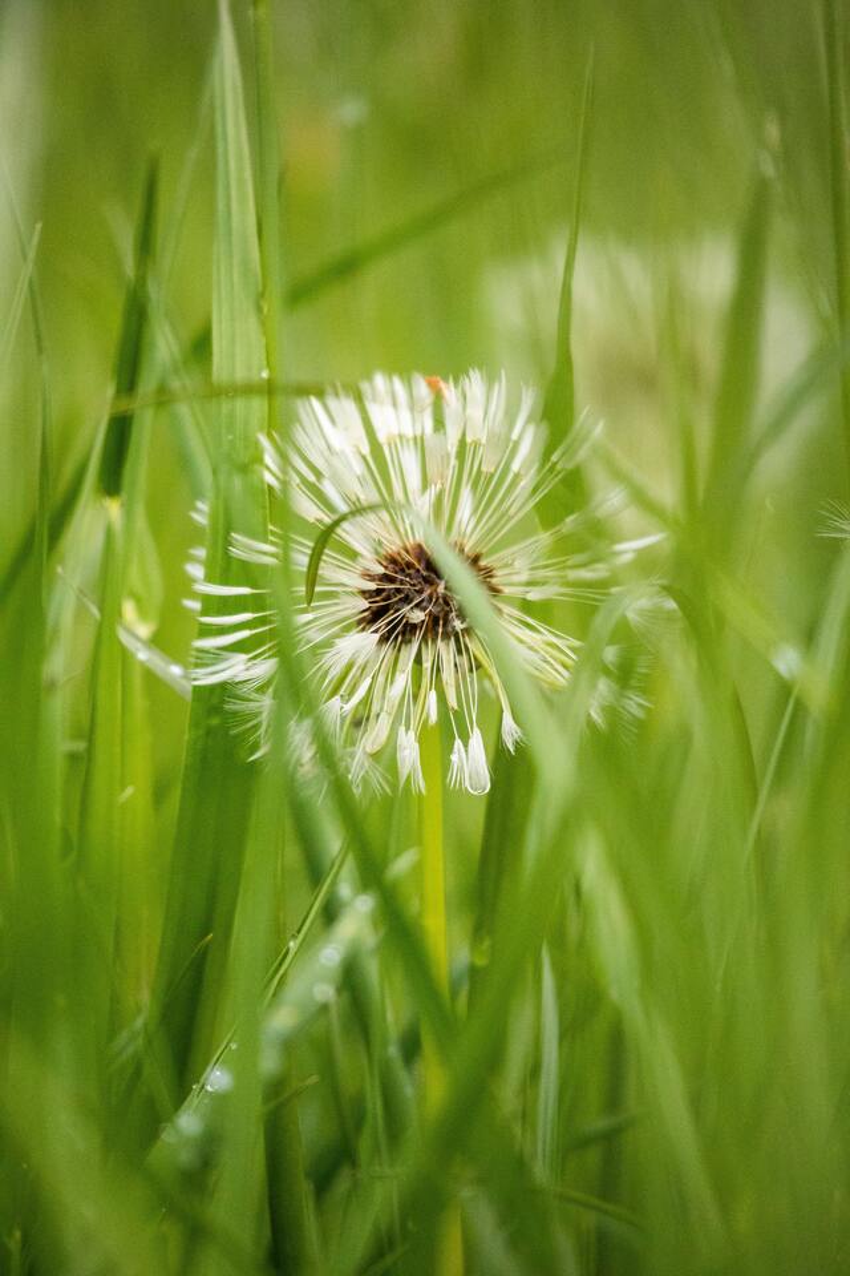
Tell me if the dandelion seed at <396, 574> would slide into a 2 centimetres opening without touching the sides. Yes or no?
No.

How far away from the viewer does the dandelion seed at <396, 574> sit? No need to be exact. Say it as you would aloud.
Sixteen centimetres.

